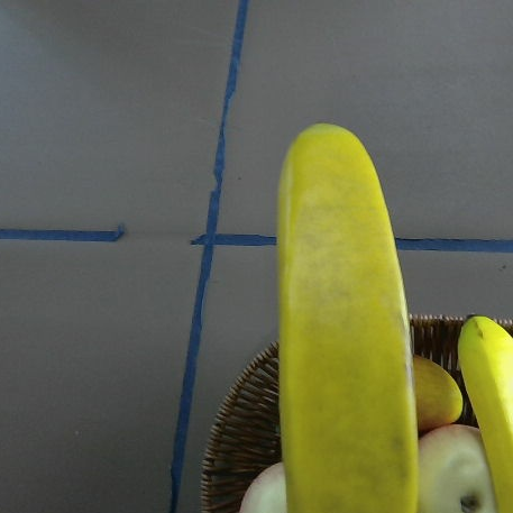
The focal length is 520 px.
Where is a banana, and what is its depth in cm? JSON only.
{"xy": [348, 421], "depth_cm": 11.4}
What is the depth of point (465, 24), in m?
0.458
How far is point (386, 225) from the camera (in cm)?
13.3
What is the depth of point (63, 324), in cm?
46.9
